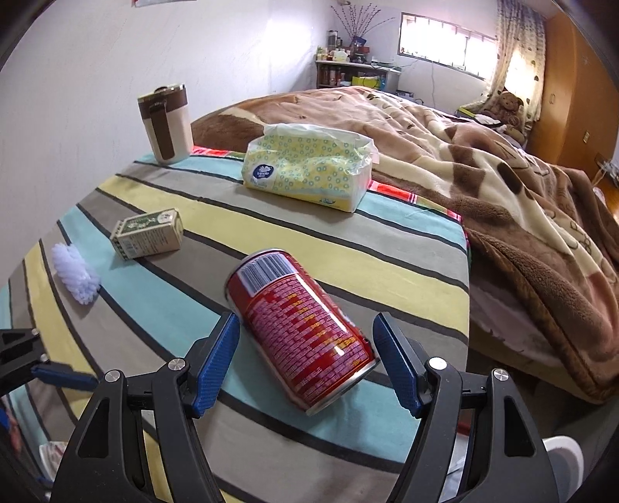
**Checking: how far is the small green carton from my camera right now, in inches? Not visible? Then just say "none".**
7.0 in

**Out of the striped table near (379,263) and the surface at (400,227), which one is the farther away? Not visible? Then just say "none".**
The surface at (400,227)

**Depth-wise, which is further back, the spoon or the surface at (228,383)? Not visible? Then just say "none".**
none

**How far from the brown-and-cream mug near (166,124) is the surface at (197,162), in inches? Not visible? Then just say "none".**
3.4 in

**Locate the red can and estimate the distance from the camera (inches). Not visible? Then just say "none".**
(306,329), 4.0 in

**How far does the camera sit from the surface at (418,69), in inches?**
61.6 in

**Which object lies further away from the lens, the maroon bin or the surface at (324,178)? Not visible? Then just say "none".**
none

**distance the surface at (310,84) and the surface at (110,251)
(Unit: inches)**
90.5 in

